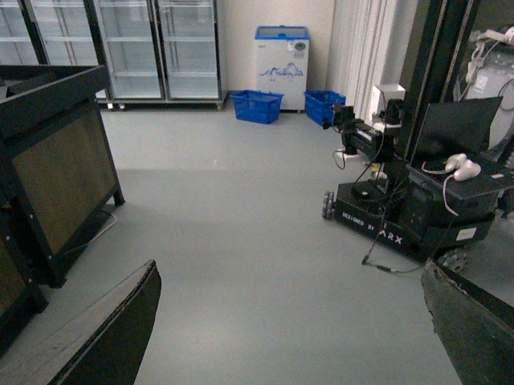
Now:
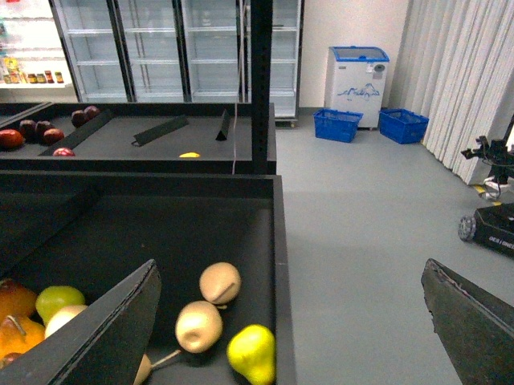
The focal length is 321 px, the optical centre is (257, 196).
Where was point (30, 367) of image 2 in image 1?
on the gripper
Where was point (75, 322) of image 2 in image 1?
on the gripper
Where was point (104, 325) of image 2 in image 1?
on the gripper
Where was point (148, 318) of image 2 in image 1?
on the gripper
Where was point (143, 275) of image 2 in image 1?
on the gripper
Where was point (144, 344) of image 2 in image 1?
on the gripper
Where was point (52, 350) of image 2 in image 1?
on the gripper
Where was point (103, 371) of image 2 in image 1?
on the gripper
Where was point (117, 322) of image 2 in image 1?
on the gripper
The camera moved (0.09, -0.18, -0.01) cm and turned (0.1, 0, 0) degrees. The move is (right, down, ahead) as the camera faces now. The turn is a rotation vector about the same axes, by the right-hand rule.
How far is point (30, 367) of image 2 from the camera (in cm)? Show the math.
Match in image 1: it moves with the camera, so can't triangulate
Depth ≈ 6.0 cm
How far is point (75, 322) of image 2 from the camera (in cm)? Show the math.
Match in image 1: it moves with the camera, so can't triangulate
Depth ≈ 7.1 cm
